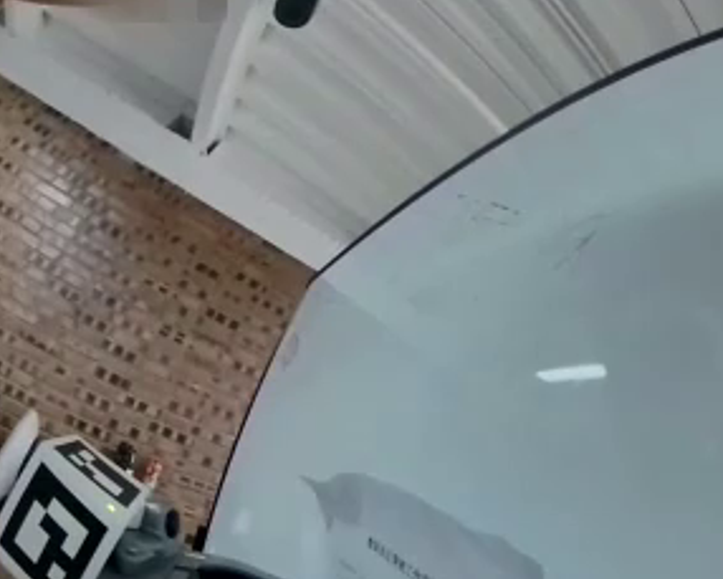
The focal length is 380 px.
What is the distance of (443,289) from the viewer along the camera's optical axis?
13.43 inches

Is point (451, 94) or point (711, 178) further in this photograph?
point (451, 94)

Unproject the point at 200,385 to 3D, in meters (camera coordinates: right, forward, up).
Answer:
(-0.822, 2.012, -0.433)

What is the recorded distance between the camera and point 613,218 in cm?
20.6

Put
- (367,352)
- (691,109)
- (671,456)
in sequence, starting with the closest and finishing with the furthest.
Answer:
(671,456) < (691,109) < (367,352)

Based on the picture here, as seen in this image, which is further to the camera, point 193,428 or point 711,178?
point 193,428

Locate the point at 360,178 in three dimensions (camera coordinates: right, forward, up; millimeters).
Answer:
(-25, 2356, 631)

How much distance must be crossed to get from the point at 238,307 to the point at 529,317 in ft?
7.047

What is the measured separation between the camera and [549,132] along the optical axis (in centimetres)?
37.8

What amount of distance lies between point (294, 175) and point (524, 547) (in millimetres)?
2596

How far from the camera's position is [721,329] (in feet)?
0.341

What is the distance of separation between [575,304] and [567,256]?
4.6 cm

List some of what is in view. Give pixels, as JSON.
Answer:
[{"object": "brick wall", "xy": [82, 312]}]

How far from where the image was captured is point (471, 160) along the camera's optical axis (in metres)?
0.526

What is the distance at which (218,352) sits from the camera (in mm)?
2107

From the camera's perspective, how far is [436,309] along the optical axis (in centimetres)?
32.7

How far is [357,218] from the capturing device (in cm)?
263.7

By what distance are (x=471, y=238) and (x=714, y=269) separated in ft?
0.801
